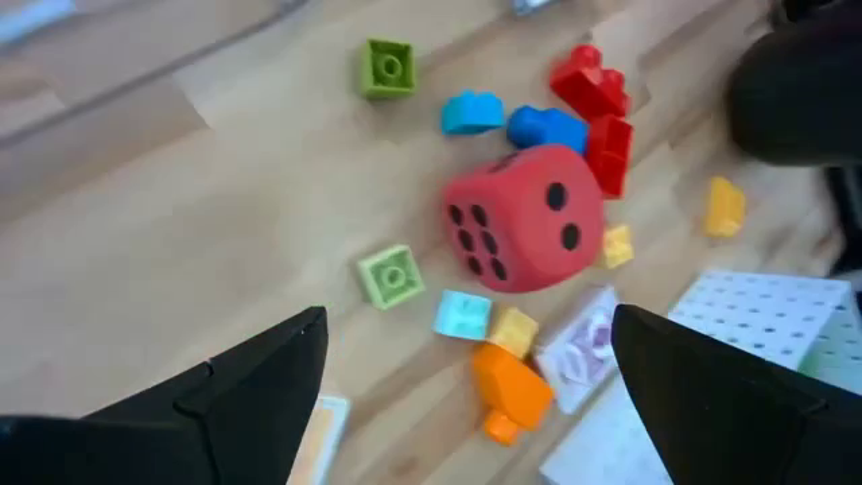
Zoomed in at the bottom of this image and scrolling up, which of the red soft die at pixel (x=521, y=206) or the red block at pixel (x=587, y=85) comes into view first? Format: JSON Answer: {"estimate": "the red soft die"}
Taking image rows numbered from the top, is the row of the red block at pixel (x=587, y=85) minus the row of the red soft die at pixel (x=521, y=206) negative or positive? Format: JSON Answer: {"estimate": "negative"}
